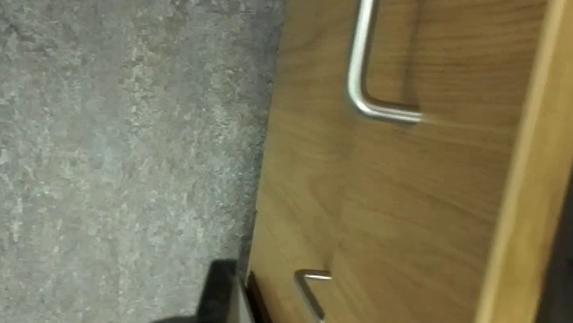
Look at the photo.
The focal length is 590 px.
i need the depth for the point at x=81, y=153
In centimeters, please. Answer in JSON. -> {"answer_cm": 92.8}
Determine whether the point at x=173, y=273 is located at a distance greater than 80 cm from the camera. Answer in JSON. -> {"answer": true}
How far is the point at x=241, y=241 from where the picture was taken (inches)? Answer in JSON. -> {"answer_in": 39.0}
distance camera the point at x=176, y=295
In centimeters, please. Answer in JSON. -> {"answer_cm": 98.5}
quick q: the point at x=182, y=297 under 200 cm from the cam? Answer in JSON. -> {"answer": true}
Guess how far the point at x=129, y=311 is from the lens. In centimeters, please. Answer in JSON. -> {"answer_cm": 97.4}
